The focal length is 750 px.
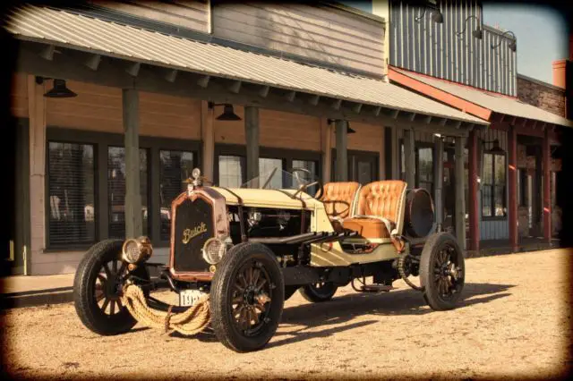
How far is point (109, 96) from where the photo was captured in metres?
13.6

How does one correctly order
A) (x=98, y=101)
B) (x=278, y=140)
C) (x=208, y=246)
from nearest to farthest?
(x=208, y=246), (x=98, y=101), (x=278, y=140)

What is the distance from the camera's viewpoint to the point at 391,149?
20219 millimetres

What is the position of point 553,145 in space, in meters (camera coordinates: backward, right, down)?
(-27.27, 9.71, -1.64)

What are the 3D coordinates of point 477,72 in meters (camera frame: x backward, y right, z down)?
(-23.56, 6.00, -3.70)

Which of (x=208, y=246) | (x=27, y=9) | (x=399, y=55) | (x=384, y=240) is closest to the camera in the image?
(x=208, y=246)

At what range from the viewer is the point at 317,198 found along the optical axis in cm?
863

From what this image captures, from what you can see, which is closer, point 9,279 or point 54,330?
point 54,330

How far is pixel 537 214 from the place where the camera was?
2702cm

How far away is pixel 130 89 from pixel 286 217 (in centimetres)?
404

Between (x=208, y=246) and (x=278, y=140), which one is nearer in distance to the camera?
(x=208, y=246)

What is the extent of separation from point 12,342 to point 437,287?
473 cm

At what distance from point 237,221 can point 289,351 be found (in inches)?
65.0

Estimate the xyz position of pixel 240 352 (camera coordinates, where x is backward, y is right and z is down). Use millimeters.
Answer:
(-6211, -382, 1345)

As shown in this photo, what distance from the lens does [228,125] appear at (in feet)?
51.8

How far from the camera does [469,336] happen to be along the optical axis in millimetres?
6926

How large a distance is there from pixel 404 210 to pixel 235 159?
23.8 ft

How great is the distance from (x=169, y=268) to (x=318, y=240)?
1.56 meters

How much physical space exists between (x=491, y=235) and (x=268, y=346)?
18.0 m

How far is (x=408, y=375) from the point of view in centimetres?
530

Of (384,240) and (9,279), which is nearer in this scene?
(384,240)

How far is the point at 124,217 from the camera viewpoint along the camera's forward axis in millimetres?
13992

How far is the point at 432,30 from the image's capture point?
2173 centimetres
